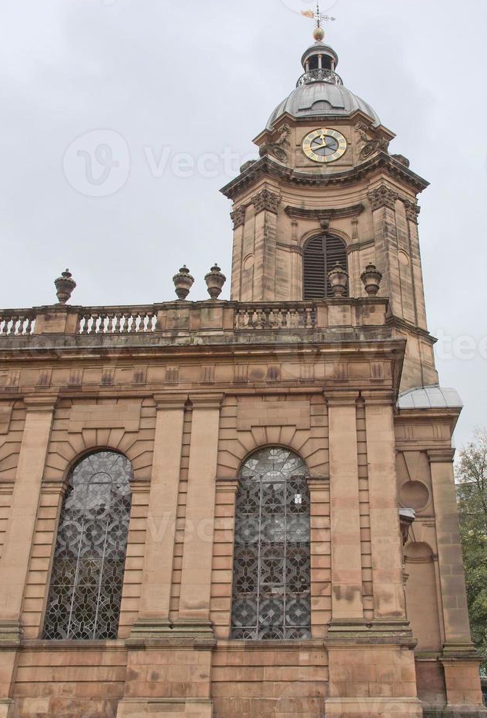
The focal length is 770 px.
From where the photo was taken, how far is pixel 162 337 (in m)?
19.2

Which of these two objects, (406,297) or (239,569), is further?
(406,297)

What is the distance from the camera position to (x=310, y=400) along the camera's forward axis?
18.1 m

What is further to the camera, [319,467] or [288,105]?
[288,105]

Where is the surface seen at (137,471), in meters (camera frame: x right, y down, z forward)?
(-2.45, 2.60, 17.87)

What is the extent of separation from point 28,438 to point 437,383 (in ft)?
48.2

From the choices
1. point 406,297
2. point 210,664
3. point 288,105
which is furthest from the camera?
point 288,105

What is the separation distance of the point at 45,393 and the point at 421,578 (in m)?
12.2

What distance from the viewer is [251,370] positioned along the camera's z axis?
18563 mm

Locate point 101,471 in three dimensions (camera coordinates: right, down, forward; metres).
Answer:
(-3.34, 2.66, 18.26)

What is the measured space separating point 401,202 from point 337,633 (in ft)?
62.6

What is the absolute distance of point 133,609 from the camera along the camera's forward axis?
650 inches

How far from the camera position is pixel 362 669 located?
1524 cm

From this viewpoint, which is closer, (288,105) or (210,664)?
(210,664)

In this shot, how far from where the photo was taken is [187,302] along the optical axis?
64.4 feet

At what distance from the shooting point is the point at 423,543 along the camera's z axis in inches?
908

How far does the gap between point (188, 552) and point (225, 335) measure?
5316 mm

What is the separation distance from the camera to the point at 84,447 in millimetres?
18293

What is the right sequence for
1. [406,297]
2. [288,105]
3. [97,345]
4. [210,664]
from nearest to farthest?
1. [210,664]
2. [97,345]
3. [406,297]
4. [288,105]

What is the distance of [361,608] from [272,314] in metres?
7.67

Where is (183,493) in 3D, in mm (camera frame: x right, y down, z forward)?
(-1353, 3044, 17433)

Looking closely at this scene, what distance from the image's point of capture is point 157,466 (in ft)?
58.1

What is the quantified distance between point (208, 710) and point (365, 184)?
21.1 m
